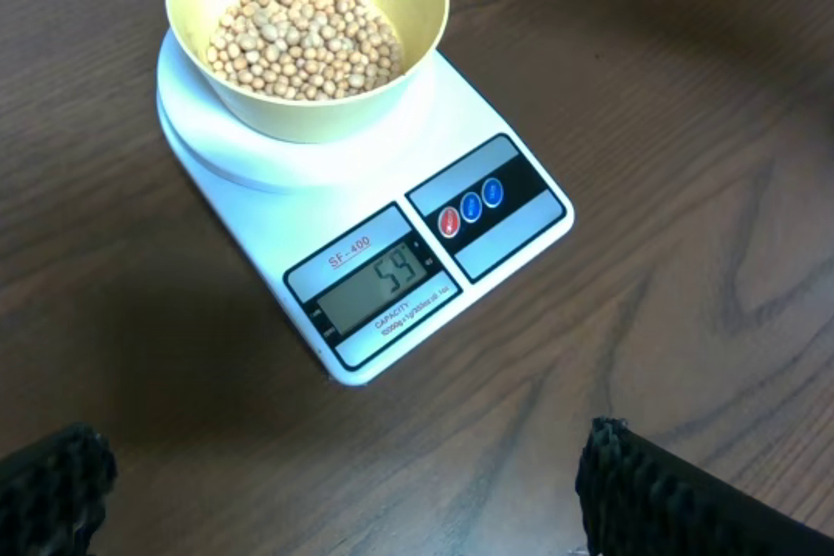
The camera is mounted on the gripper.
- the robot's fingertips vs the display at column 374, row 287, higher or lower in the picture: Lower.
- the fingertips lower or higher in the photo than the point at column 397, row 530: Higher.
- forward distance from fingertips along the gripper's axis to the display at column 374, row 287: 0.140 meters.
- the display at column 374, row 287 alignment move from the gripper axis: Right: 0.012 meters, down: 0.035 meters.
